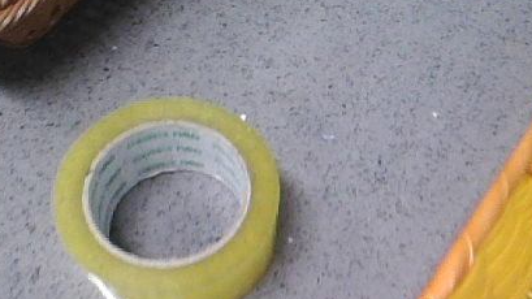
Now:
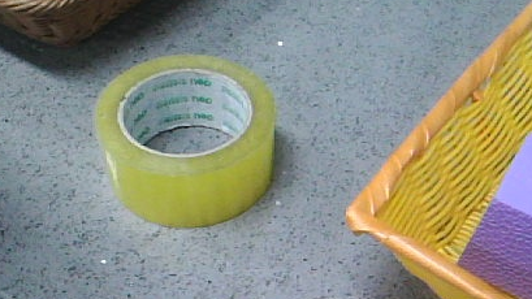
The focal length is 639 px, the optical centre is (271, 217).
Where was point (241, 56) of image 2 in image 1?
[238, 60]
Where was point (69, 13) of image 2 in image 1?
[17, 27]
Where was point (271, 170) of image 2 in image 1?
[274, 245]
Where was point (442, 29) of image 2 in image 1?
[490, 12]
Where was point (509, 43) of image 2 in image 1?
out of view
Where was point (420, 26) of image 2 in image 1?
[462, 9]
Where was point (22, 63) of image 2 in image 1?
out of view
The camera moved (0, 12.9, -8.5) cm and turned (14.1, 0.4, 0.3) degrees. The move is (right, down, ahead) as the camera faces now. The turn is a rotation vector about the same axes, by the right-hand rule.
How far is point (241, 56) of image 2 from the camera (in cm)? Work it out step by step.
Match in image 1: (238, 60)
Lens distortion: small
Without the rotation = (238, 60) rotated by (-14.1, -0.4, -0.3) degrees = (234, 220)
Shift in y = 220 - 56 = 164 px
Pixels from centre = 220 - 217 = 3 px
Depth = (focal length * move down - pixels from centre * move ahead) / shift = (639 * 12.9 - 3 * (-8.5)) / 164 = (8243.1 - (-25.5)) / 164 = 8268.6 / 164 = 50.4 cm
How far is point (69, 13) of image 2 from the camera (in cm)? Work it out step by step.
Match in image 1: (17, 27)
Lens distortion: small
Without the rotation = (17, 27) rotated by (-14.1, -0.4, -0.3) degrees = (22, 191)
Shift in y = 191 - 13 = 178 px
Pixels from centre = 191 - 217 = -26 px
Depth = (focal length * move down - pixels from centre * move ahead) / shift = (639 * 12.9 - (-26) * (-8.5)) / 178 = (8243.1 - 221) / 178 = 8022.1 / 178 = 45.1 cm
